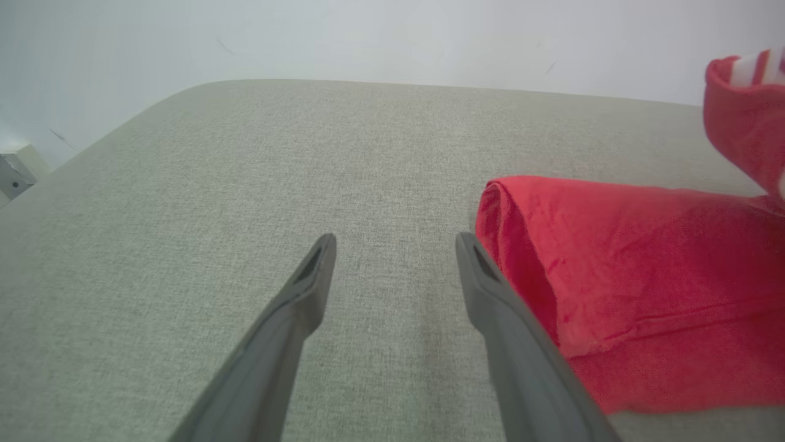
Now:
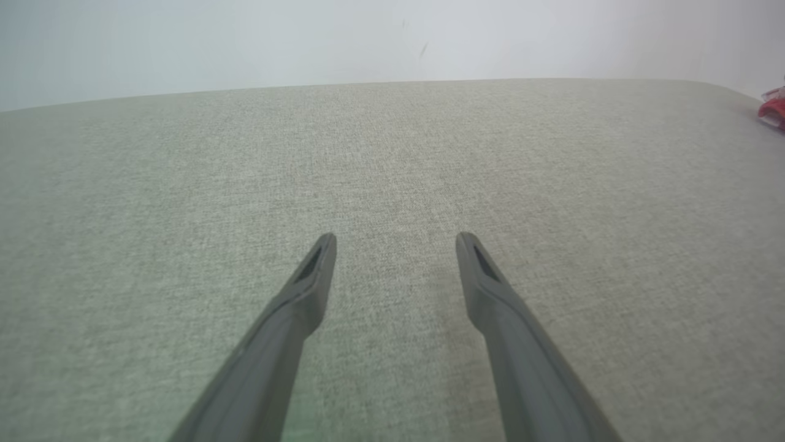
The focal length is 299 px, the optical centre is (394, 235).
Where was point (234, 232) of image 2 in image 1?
[465, 163]
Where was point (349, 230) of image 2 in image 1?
[529, 172]
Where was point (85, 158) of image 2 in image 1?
[361, 115]
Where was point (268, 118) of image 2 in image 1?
[462, 108]
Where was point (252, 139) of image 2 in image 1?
[457, 119]
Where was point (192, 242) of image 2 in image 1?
[444, 163]
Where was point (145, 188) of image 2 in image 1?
[406, 135]
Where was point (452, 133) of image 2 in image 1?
[592, 133]
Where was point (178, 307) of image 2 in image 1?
[447, 188]
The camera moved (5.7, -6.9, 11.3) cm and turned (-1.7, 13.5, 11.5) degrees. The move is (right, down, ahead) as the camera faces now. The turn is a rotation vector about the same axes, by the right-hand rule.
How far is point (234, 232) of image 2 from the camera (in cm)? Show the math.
In image 1: (465, 163)
Lens distortion: small
With the camera's turn undone = (465, 163) rotated by (1.7, -13.5, -11.5) degrees = (378, 150)
Shift in x = 378 - 234 = 144 px
Pixels from centre = 378 - 394 = -16 px
Depth = (focal length * move right - pixels from centre * move ahead) / shift = (299 * 5.7 - (-16) * 11.3) / 144 = (1704.3 - (-180.8)) / 144 = 1885.1 / 144 = 13.1 cm
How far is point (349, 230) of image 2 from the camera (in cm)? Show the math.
In image 1: (529, 172)
Lens distortion: small
With the camera's turn undone = (529, 172) rotated by (1.7, -13.5, -11.5) degrees = (437, 150)
Shift in x = 437 - 349 = 88 px
Pixels from centre = 437 - 394 = 43 px
Depth = (focal length * move right - pixels from centre * move ahead) / shift = (299 * 5.7 - 43 * 11.3) / 88 = (1704.3 - 485.9) / 88 = 1218.4 / 88 = 13.8 cm
